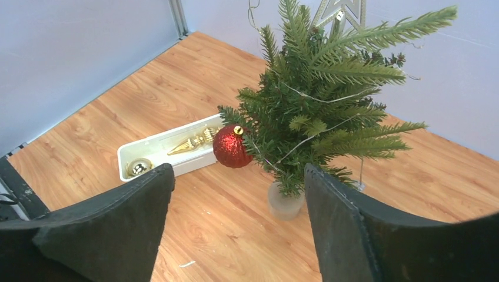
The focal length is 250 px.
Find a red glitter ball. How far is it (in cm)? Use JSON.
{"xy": [229, 150], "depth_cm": 31.0}
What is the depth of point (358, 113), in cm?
26.2
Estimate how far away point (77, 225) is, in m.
0.07
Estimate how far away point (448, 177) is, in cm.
56.1
